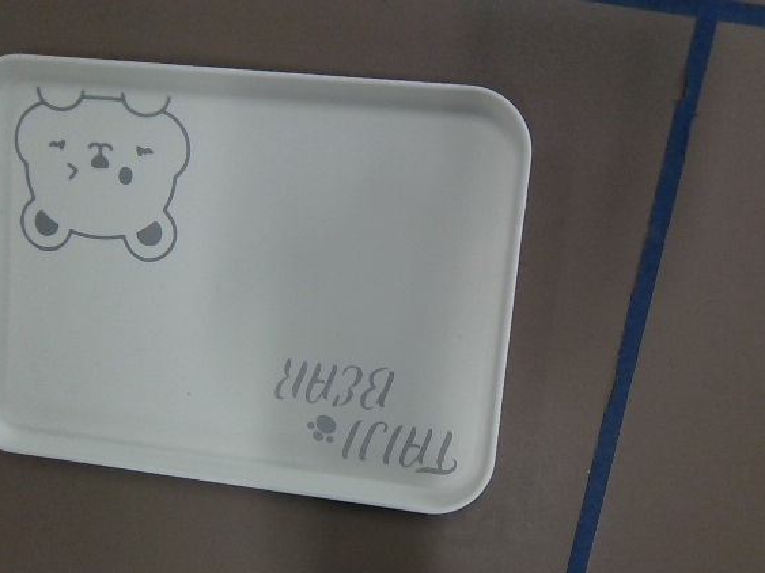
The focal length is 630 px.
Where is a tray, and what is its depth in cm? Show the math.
Pixel: (245, 272)
Edges: (225, 483), (254, 72)
Size in the image = √((254 − 225)² + (483 − 72)²) = 412 px
Actual size ≈ 22.4 cm
Depth = focal length × actual size ÷ size in the image = 630 × 22.4 ÷ 412 = 34.3 cm
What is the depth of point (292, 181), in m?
0.337
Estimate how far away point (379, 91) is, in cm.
32.4
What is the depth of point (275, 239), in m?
0.342
